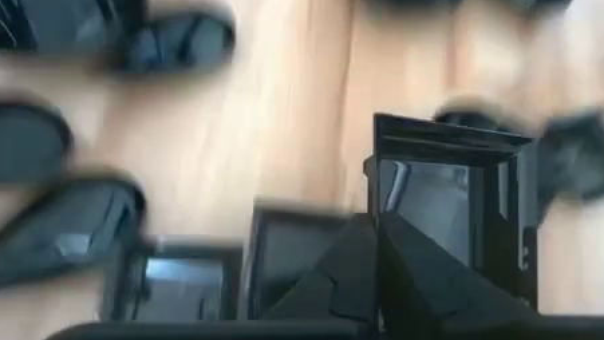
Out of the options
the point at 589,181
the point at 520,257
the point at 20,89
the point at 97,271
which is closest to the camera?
the point at 520,257

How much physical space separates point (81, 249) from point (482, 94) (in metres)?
0.273

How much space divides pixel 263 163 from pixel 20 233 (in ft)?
0.405

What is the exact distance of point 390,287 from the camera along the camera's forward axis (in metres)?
0.086

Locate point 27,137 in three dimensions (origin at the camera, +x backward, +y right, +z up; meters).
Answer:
(-0.236, -0.143, 0.017)

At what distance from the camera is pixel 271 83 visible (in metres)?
0.282

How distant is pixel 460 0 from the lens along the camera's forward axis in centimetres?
33.1

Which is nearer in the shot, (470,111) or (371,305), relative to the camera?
(371,305)

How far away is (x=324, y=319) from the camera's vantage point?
58mm

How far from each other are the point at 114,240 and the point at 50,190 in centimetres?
4.3

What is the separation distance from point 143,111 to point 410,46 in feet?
0.620

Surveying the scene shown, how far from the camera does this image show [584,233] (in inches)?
11.03

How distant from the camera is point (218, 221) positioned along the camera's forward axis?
24.4 centimetres

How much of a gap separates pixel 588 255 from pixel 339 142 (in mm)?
183

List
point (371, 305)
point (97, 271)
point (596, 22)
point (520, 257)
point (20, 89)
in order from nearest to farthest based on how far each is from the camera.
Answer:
point (371, 305)
point (520, 257)
point (97, 271)
point (20, 89)
point (596, 22)

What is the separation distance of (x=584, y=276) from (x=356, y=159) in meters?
0.167

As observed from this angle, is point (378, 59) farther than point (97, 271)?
Yes

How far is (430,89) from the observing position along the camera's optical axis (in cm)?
30.2

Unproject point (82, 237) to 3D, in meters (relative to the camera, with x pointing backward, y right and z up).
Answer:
(-0.221, -0.107, -0.033)

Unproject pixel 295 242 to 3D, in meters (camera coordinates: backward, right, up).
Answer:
(-0.240, -0.003, -0.040)

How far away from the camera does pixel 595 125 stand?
30.5 centimetres

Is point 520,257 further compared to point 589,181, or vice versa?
point 589,181

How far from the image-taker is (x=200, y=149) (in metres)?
0.258
